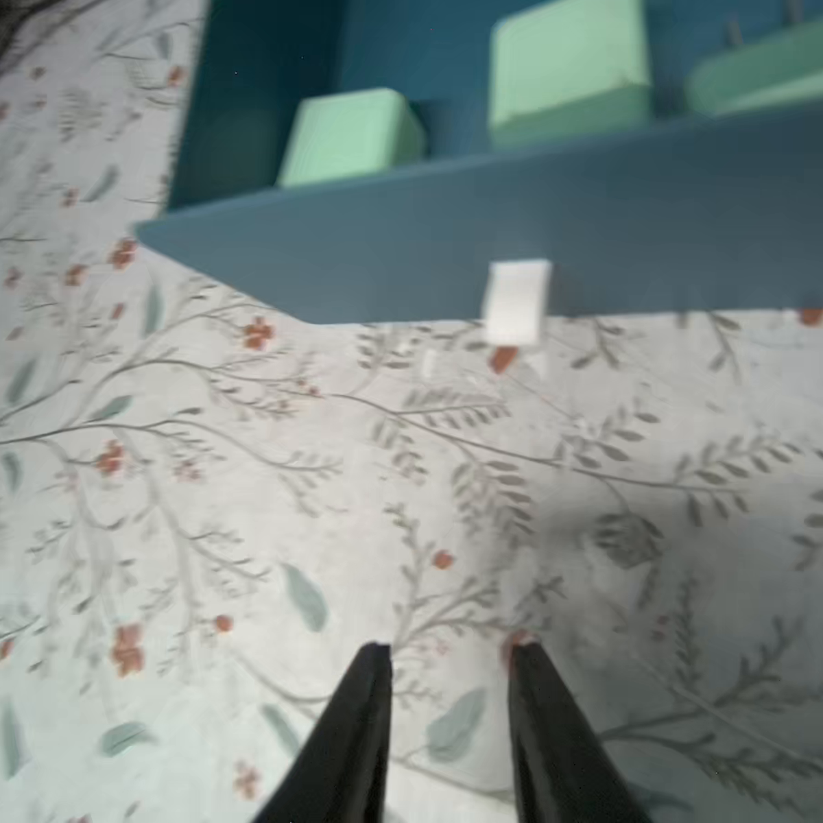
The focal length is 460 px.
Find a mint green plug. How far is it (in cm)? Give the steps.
Location: (358, 132)
Endpoints: (288, 144), (419, 123)
Size in pixels = √((419 − 288)² + (144 − 123)²) = 133 px
Real size ≈ 4.4 cm
Distance = focal length × real size / size in pixels = 460 × 4.4 / 133 = 15.2 cm
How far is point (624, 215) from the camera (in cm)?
8.7
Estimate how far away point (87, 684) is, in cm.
18.1
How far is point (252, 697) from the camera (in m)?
0.153
